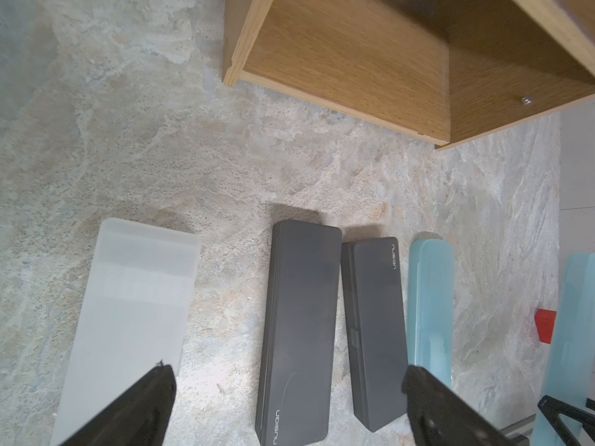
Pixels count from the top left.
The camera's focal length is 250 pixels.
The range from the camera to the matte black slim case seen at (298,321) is 22.7cm.
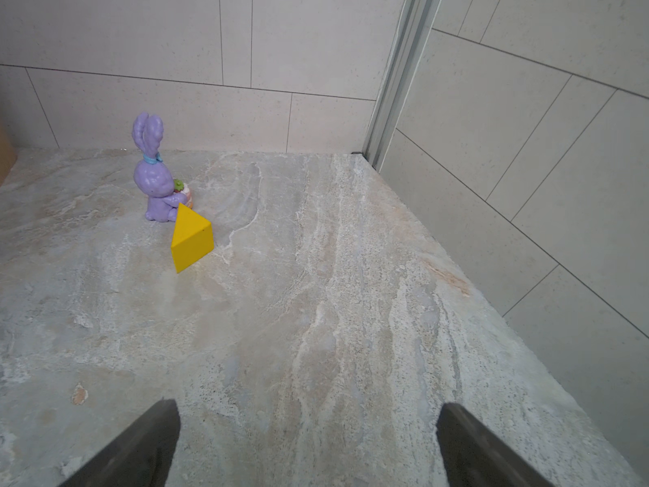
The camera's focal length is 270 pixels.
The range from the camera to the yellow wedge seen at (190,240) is 22.4cm.
